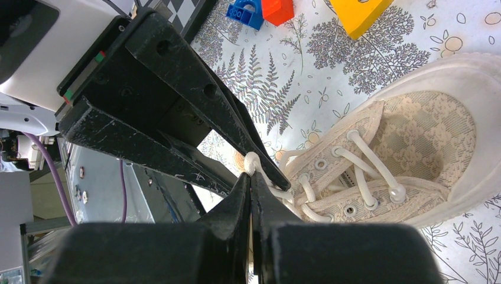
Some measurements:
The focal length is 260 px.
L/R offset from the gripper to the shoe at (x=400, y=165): right by 10.6 cm
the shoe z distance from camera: 18.0 cm
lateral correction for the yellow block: right
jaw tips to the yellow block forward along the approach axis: 14.6 cm
